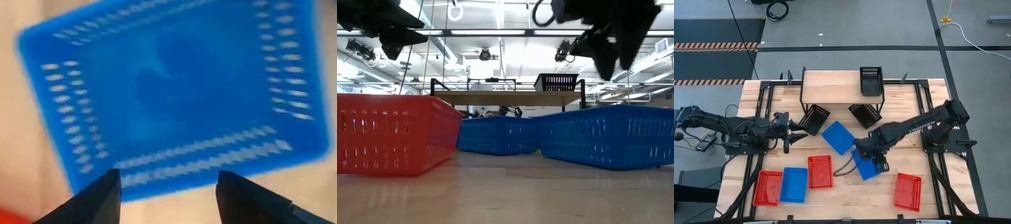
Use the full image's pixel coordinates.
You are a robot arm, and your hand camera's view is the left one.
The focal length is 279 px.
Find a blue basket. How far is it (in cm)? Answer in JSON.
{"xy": [183, 87], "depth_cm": 19.9}
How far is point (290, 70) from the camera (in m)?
0.166
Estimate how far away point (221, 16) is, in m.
0.184
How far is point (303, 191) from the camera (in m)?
0.212
